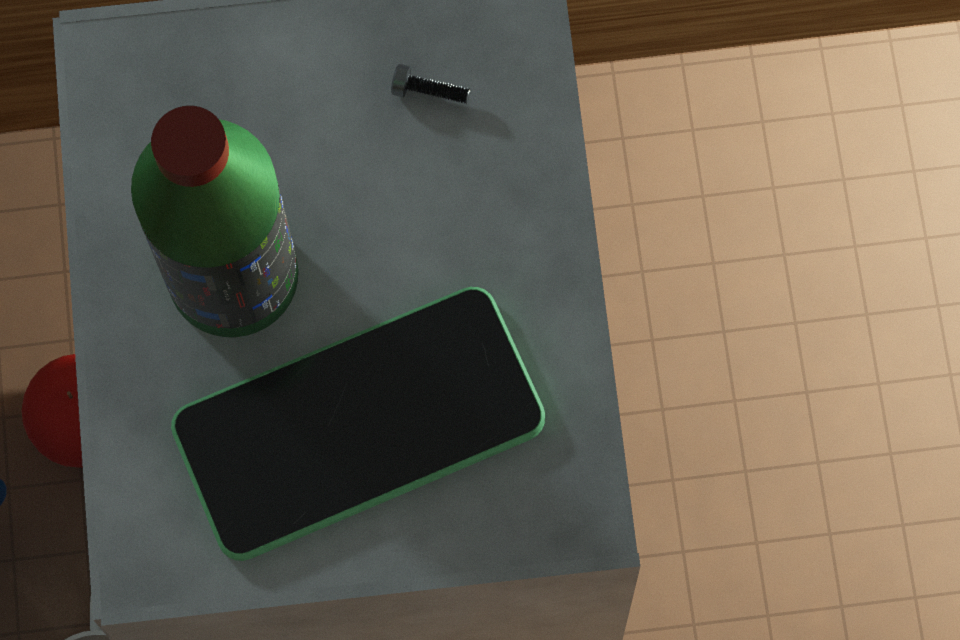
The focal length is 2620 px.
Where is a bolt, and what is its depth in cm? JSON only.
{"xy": [425, 86], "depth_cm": 122.8}
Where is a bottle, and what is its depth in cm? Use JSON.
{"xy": [215, 222], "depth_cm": 107.5}
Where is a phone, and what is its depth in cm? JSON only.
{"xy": [357, 423], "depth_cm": 118.4}
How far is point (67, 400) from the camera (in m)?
1.74
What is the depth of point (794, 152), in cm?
185.6
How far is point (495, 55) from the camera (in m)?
1.24
